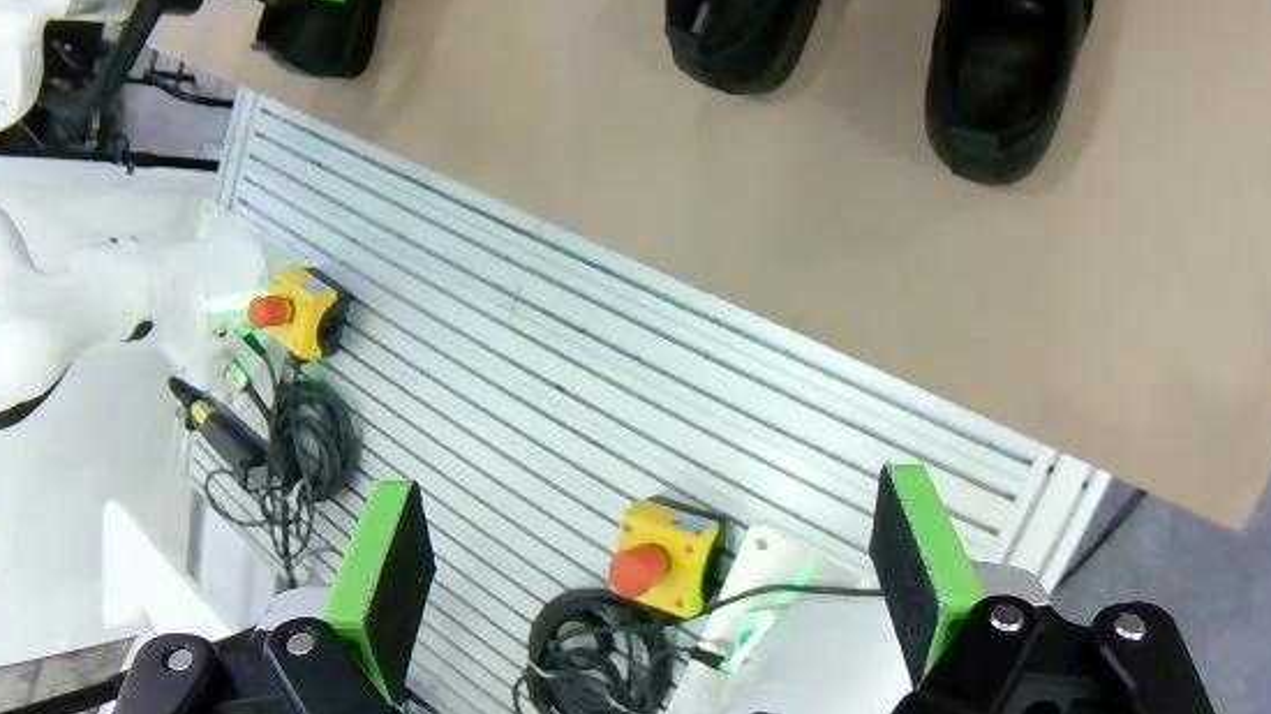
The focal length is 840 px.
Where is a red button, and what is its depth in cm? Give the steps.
Position in the image: (641, 569)
Endpoints: (610, 580), (668, 562)
Apparent size = √((668 − 610)² + (580 − 562)²) = 61 px
Actual size ≈ 4.7 cm
Distance from the camera = focal length × actual size / apparent size = 840 × 4.7 / 61 = 64.7 cm
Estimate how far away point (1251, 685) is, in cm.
101.8
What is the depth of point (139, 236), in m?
1.134
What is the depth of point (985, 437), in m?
0.579
